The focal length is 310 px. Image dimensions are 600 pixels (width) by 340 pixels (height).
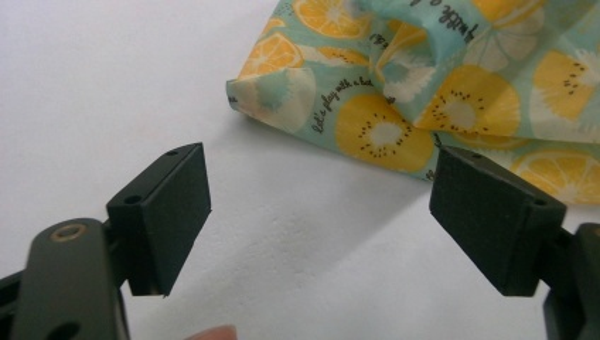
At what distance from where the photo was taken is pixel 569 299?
64 mm

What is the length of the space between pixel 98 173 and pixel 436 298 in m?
0.174

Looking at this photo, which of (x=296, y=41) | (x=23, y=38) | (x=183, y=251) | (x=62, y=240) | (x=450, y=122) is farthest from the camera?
(x=23, y=38)

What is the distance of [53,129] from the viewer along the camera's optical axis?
17.4 cm

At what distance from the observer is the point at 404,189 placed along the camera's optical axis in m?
0.154

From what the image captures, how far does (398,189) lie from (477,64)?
0.068 meters

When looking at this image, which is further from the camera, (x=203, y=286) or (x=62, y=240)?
(x=203, y=286)

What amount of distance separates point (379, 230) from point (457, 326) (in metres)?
0.049

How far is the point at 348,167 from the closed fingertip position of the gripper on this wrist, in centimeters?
5.1

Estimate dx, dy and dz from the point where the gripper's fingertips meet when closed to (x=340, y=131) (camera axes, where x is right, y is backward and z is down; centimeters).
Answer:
(1.0, -3.9, -2.1)

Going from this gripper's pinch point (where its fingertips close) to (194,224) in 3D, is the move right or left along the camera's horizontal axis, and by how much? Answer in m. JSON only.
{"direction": "left", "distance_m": 0.042}

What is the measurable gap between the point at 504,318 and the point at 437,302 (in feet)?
0.089

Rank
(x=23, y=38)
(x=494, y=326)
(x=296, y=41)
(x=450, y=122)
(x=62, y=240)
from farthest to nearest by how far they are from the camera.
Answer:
(x=23, y=38) → (x=296, y=41) → (x=450, y=122) → (x=494, y=326) → (x=62, y=240)

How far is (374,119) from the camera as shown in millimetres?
150

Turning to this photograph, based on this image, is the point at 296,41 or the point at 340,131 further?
the point at 296,41

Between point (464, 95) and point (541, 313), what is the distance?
0.325 ft

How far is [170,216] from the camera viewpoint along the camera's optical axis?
0.081 metres

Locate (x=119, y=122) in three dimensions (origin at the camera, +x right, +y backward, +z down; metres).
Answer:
(-0.104, -0.176, -0.027)

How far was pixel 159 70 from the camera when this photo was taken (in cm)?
19.6

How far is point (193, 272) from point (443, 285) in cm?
10.9

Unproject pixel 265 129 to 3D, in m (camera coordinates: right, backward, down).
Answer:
(-0.019, -0.172, -0.023)

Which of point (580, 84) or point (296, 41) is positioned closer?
point (580, 84)

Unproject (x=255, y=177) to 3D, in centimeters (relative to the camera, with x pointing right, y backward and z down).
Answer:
(-2.3, -15.7, 0.4)

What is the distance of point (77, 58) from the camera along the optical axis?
0.664 feet

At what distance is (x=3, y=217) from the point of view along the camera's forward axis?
148 millimetres

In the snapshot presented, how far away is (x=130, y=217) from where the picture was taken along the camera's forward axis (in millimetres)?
70

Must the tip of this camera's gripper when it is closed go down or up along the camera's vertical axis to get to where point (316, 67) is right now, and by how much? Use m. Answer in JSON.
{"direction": "up", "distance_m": 0.055}
